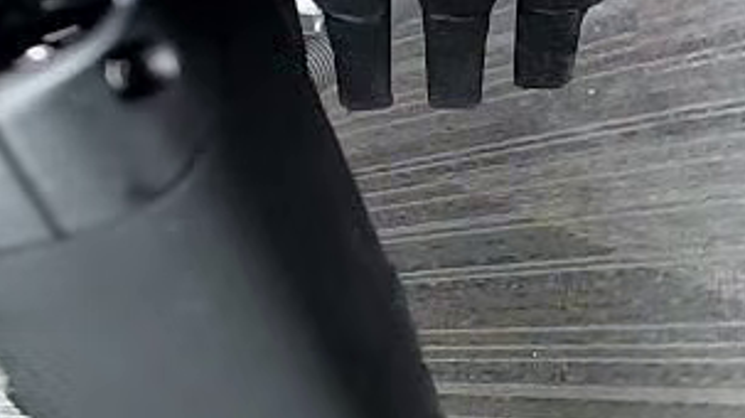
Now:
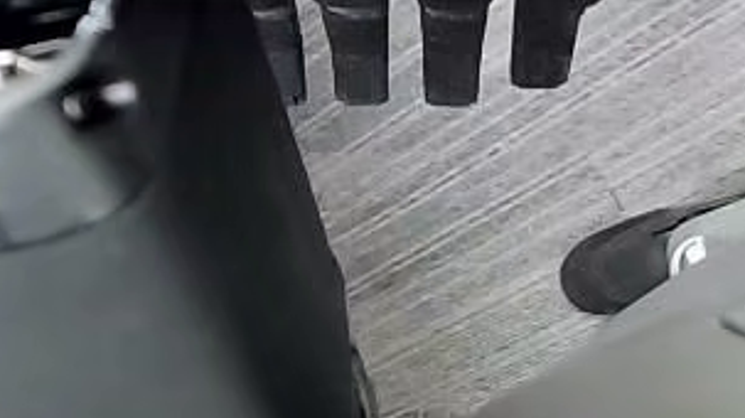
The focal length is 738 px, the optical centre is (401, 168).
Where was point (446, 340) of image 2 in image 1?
[724, 209]
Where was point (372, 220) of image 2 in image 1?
[683, 57]
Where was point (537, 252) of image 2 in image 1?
out of view
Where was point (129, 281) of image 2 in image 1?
moved
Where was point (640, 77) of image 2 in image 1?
out of view
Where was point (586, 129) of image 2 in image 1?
out of view
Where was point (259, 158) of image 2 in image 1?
on the gripper
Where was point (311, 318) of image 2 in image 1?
on the gripper
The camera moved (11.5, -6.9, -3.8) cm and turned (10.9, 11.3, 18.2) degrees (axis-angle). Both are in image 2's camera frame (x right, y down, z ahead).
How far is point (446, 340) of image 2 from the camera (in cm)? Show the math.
Same point in image 1: (724, 209)
Lens distortion: small
Without the rotation = (724, 209) rotated by (-10.9, -11.3, -18.2) degrees = (586, 267)
Parallax in x = 586 - 446 = 140 px
Pixels from centre = 586 - 401 = 185 px
Depth = (focal length * move right - pixels from centre * move ahead) / parallax = (738 * 11.5 - 185 * (-3.8)) / 140 = (8487 - (-703)) / 140 = 9190 / 140 = 65.6 cm
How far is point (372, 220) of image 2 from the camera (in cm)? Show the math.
Same point in image 1: (683, 57)
Lens distortion: small
Without the rotation = (683, 57) rotated by (-10.9, -11.3, -18.2) degrees = (501, 144)
Parallax in x = 501 - 372 = 129 px
Pixels from centre = 501 - 401 = 100 px
Depth = (focal length * move right - pixels from centre * move ahead) / parallax = (738 * 11.5 - 100 * (-3.8)) / 129 = (8487 - (-380)) / 129 = 8867 / 129 = 68.7 cm
